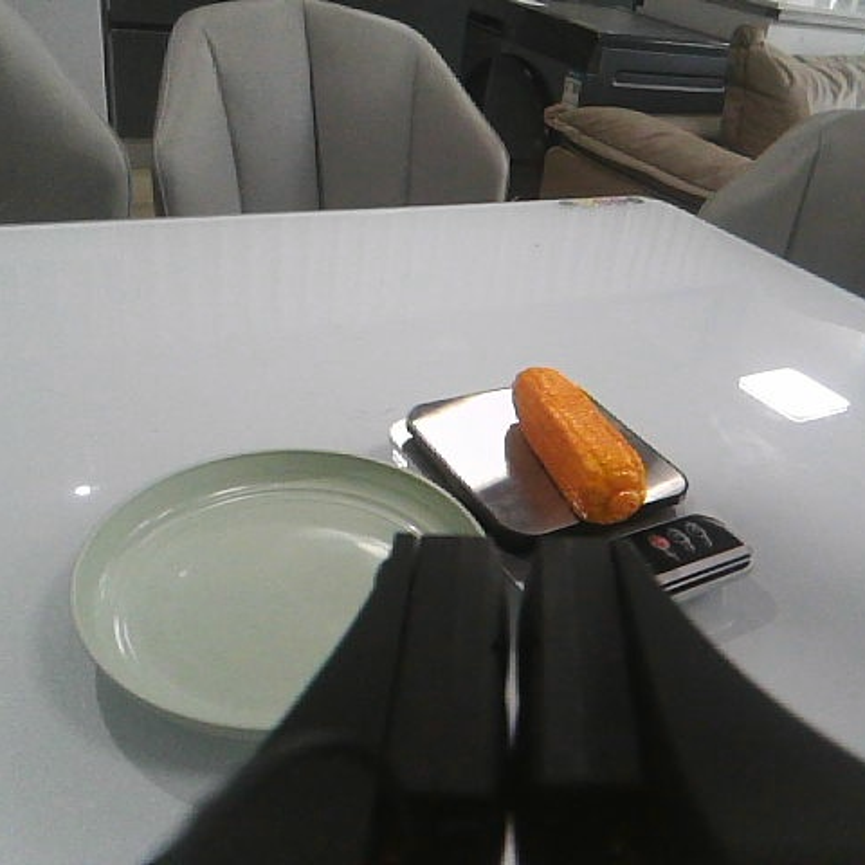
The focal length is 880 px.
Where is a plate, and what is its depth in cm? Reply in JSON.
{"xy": [217, 590], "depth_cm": 43.6}
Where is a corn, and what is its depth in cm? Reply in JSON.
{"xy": [593, 464], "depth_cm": 47.5}
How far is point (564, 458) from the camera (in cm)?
49.3
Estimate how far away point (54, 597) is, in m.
0.42
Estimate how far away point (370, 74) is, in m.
1.23
